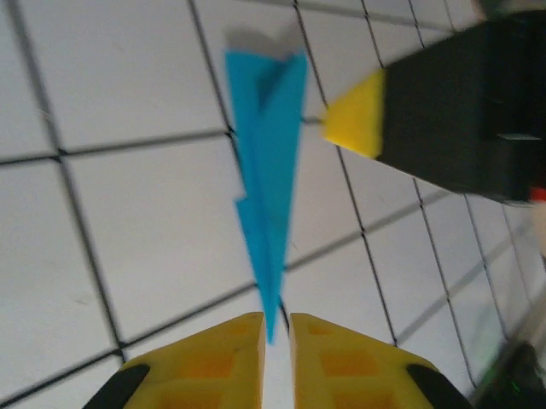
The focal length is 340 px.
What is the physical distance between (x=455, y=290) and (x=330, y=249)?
0.619ft

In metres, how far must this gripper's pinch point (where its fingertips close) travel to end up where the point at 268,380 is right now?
0.140

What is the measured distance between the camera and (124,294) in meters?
0.172

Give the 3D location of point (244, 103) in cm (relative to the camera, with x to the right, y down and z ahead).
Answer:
(-1.9, -7.1, 23.2)

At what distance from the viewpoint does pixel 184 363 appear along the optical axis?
0.225 feet

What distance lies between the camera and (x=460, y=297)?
1.185ft

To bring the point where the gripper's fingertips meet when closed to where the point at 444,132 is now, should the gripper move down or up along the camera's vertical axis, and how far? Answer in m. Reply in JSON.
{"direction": "up", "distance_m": 0.060}

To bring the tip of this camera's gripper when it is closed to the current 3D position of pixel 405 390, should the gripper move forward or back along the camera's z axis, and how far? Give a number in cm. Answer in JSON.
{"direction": "back", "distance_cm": 3.7}

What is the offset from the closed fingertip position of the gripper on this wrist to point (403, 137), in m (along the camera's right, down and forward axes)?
(0.047, -0.060, 0.031)

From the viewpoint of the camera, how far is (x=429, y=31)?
41.7 cm

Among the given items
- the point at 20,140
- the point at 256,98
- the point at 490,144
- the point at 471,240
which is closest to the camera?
the point at 490,144

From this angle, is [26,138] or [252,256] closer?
[26,138]

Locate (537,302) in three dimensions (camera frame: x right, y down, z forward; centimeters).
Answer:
(38.7, 13.9, 48.5)

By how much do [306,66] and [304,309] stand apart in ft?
0.609

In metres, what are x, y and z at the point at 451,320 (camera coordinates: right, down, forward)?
(0.186, 0.118, 0.344)

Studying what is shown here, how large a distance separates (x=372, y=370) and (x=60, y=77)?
0.628ft

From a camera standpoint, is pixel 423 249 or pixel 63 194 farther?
pixel 423 249

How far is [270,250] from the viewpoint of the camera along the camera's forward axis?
0.218 m

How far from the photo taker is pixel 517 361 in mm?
408

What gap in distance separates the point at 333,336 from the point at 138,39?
0.653ft

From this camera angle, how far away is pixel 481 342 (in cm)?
37.3

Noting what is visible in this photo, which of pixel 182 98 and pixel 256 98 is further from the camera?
pixel 256 98

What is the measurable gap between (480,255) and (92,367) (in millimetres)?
418

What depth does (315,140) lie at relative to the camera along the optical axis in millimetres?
270

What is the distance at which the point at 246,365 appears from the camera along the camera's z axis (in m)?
0.064

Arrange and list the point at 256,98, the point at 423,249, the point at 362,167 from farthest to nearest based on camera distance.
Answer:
the point at 423,249 → the point at 362,167 → the point at 256,98
